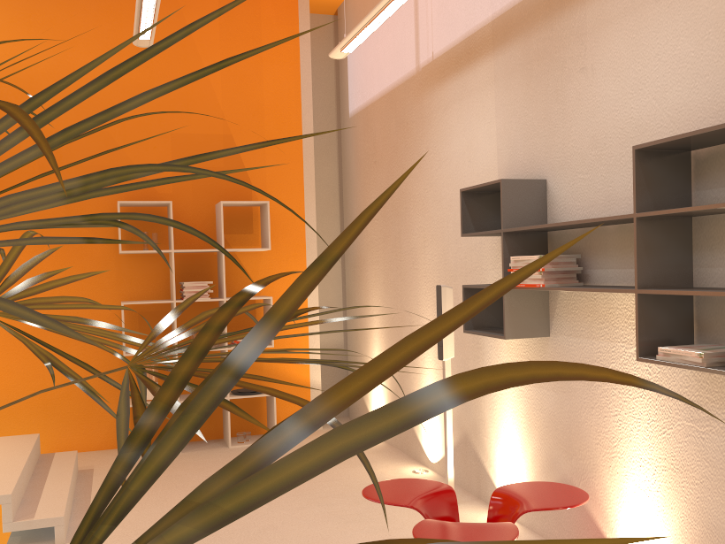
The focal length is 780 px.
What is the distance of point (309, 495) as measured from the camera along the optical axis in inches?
194

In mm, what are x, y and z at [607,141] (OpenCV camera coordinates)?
(1073, -568, 3422)

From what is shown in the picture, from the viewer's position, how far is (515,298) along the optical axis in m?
3.86

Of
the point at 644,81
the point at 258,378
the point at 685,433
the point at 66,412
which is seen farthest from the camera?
the point at 66,412

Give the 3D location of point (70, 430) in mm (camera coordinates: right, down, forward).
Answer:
(-2362, 1281, 6362)

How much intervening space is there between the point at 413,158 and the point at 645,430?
2.95 metres

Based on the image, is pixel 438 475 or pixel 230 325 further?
pixel 230 325

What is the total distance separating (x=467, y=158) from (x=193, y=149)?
281cm

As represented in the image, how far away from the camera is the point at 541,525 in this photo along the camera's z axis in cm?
404

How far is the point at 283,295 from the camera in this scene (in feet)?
2.65

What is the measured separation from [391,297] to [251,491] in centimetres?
553

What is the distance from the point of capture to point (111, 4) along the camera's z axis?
6.48 meters

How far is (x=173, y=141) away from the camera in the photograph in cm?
662

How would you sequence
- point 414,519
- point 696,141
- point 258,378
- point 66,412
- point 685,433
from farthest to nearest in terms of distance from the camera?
1. point 66,412
2. point 414,519
3. point 685,433
4. point 696,141
5. point 258,378

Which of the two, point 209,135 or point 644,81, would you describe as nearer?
point 644,81

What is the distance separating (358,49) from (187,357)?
20.5 feet

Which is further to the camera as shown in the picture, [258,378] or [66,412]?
[66,412]

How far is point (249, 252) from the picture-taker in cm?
681

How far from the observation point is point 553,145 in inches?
152

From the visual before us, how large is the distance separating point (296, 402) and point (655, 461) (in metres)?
2.36

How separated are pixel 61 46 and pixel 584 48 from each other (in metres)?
4.48

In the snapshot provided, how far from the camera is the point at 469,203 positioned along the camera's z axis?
4.30 m

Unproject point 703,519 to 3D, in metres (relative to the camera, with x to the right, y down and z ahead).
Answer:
(1.28, 0.93, 2.90)
